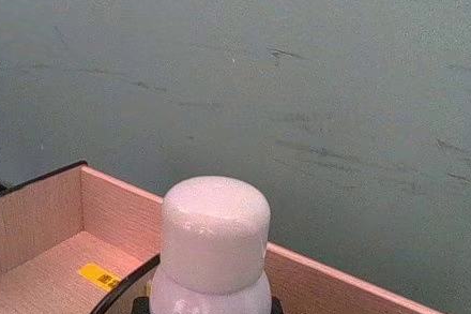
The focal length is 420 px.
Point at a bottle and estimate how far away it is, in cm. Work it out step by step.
Location: (211, 288)
Opposite edges: (151, 290), (270, 289)
Size in the image = √((270 - 151)² + (290 - 289)²) = 119 px
Actual size ≈ 3.8 cm
Depth = focal length × actual size / size in the image = 420 × 3.8 / 119 = 13.4 cm
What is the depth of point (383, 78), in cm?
24.3
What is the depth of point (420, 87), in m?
0.23
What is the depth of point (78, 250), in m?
0.30
